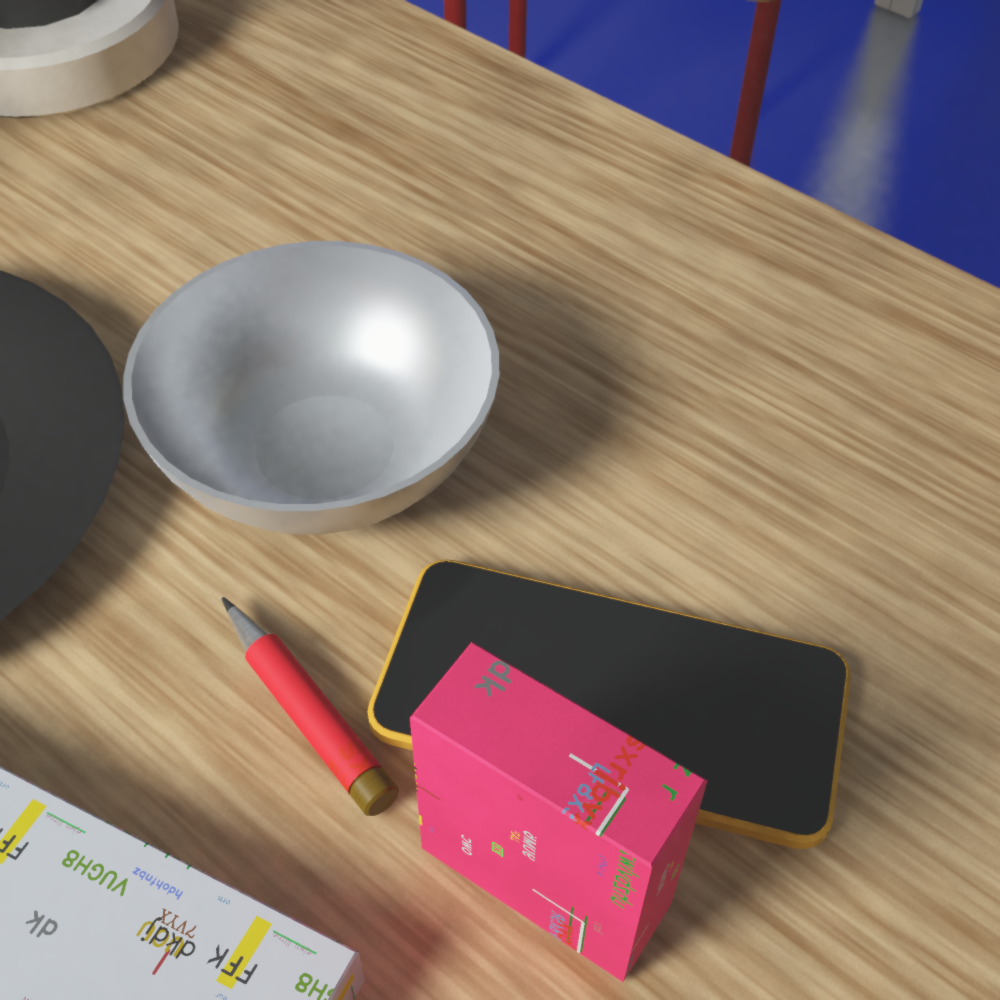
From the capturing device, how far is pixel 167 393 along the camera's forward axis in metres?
0.514

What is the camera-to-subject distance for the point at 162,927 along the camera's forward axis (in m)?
0.385

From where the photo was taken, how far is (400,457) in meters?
0.527

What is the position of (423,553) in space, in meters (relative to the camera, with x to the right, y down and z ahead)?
(-0.030, 0.021, 0.503)

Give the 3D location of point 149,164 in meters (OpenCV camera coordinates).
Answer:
(-0.175, -0.167, 0.650)

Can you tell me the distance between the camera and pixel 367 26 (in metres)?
0.729

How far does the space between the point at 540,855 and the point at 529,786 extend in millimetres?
36

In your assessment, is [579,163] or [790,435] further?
[579,163]

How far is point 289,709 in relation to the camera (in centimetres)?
44.9

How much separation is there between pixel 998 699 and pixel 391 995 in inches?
9.27

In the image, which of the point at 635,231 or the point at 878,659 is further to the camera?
the point at 635,231

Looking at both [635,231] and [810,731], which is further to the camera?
[635,231]

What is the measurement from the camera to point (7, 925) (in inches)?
15.14

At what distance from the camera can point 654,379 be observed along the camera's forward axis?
0.562 meters

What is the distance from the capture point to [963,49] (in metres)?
2.216

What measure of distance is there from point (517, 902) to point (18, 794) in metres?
0.161

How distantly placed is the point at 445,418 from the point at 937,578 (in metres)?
0.201

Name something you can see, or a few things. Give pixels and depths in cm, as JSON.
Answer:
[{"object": "bowl", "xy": [312, 385], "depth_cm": 55.1}, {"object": "phone", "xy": [646, 686], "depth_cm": 45.8}]
